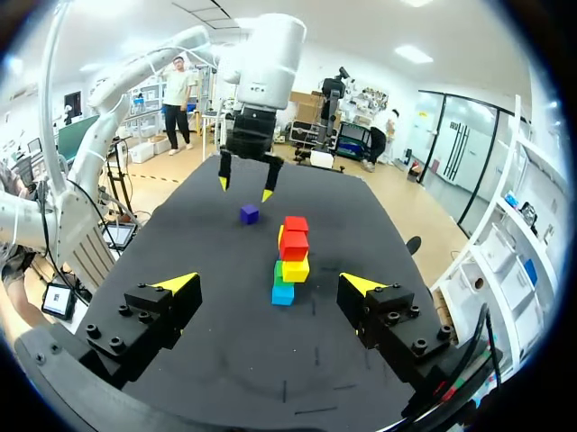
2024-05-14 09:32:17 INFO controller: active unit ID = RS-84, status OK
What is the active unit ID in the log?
The active unit ID is RS-84.
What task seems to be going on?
A robot picking up and stacking blocks
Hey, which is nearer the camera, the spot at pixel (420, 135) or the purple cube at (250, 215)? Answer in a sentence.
The spot at pixel (420, 135) and the purple cube at (250, 215) differ in depth, and the closer of them is the purple cube at (250, 215).
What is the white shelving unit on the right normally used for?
It is used for storing and organizing items.
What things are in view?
Colored cubes, a dark table, a robot arm, grippers, shelves, people
